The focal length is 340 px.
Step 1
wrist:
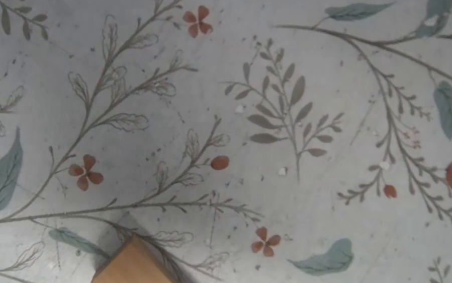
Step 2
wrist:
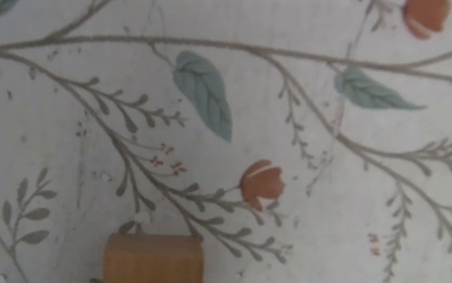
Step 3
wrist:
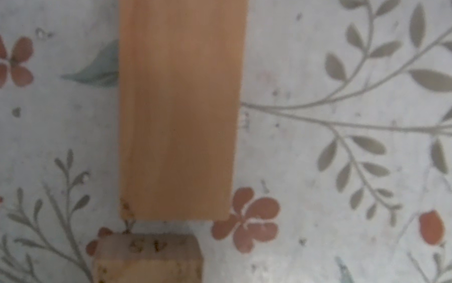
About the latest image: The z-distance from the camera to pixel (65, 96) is 7.3cm.
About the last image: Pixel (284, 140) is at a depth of 8.7cm.
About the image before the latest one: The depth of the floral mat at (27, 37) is 7.6cm.
